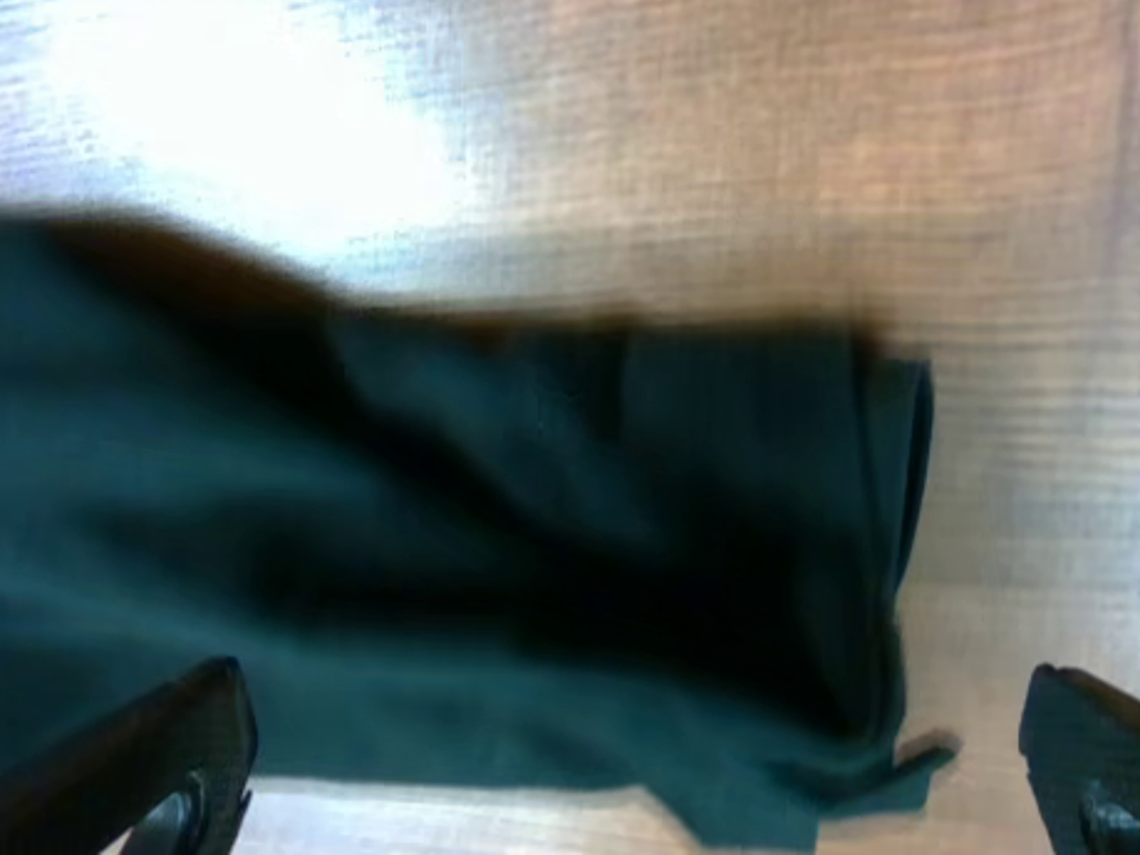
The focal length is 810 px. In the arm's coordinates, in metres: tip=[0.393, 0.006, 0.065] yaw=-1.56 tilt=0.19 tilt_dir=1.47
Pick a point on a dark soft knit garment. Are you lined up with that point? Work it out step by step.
Dark soft knit garment: pixel (531, 548)
Going straight down, the gripper lands at: (722, 445)
Offset right in the picture ≈ -0.040 m
Offset up in the picture ≈ -0.029 m
Picture right, in the arm's axes = (cos(yaw), sin(yaw)) = (cos(-1.56), sin(-1.56)) = (0.011, -1.000)
Picture up, in the arm's axes = (-sin(yaw), cos(yaw)) = (1.000, 0.011)
Move = offset right · picture right + offset up · picture up = -0.040 · (0.011, -1.000) + (-0.029) · (1.000, 0.011) = (-0.029, 0.040) m
New position = tip + move = (0.393, 0.006) + (-0.029, 0.040) = (0.364, 0.046) m
Length of the move = √((-0.029)² + 0.040²) = 0.049 m
Lined up (within 0.02 m)? 0.049 ≥ 0.02, so no
